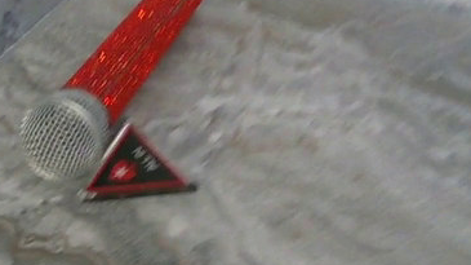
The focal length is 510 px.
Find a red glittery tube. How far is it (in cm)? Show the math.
Position in the image: (123, 62)
Edge pixels: (121, 23), (163, 55)
Span in pixels = √((163 - 121)² + (55 - 23)²) = 53 px
Actual span ≈ 3.8 cm
Distance = focal length × actual span / span in pixels = 510 × 3.8 / 53 = 36.6 cm
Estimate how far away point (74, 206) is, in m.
0.29
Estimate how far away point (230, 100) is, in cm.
36.7
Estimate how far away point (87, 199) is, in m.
0.29
